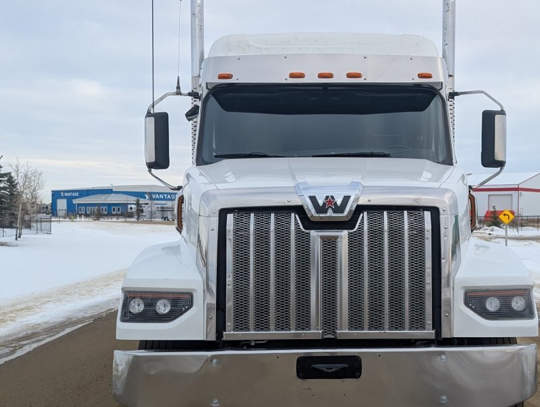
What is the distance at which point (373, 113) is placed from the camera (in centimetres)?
513

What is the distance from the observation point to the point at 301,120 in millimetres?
5135

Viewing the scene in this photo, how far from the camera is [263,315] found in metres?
3.59

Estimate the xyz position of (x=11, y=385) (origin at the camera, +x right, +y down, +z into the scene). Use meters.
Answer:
(-2.65, 1.88, 6.43)

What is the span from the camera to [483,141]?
18.0 ft

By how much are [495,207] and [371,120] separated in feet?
240

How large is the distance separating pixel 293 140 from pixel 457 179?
4.61ft

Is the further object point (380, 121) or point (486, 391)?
point (380, 121)

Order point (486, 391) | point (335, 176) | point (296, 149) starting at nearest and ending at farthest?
1. point (486, 391)
2. point (335, 176)
3. point (296, 149)

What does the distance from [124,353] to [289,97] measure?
2625 millimetres

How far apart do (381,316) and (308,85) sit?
241 centimetres

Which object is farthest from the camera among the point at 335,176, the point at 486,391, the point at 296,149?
the point at 296,149

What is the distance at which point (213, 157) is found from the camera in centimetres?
512

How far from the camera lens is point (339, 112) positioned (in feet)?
16.9

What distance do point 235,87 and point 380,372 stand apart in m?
2.92

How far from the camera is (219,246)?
12.1 ft

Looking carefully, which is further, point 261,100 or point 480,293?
point 261,100

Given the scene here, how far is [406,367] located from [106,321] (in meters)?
8.22

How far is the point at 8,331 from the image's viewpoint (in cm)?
990

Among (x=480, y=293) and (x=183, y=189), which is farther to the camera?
(x=183, y=189)

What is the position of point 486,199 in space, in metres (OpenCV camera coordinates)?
(27.06, -0.58, 73.53)

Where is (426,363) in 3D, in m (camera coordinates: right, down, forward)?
(0.89, 0.91, 3.33)

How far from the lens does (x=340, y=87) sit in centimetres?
521
